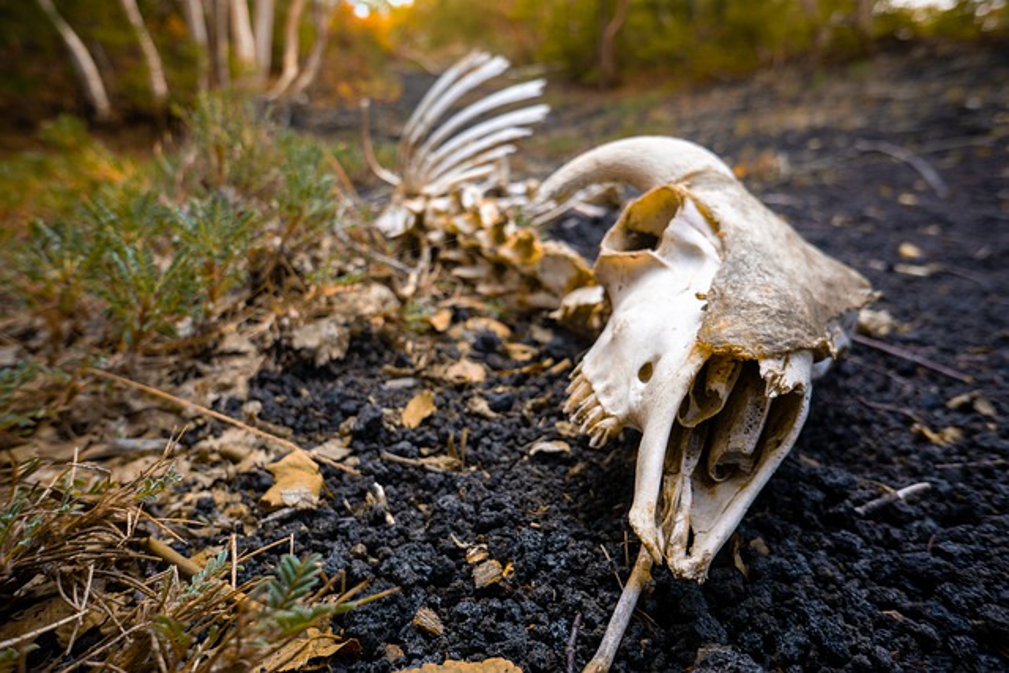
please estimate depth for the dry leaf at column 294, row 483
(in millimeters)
It's 343 mm away.
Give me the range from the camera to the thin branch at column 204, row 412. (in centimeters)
It's roughly 38.7 cm from the lens.
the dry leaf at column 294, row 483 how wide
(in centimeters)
Looks like 3.3 cm.
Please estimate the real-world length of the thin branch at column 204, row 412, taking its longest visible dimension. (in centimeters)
Around 18.1 cm long.
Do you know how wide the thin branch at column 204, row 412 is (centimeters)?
I'd say 0.4 cm.
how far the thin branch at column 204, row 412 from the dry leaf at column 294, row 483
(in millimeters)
Somewhere around 88 mm.
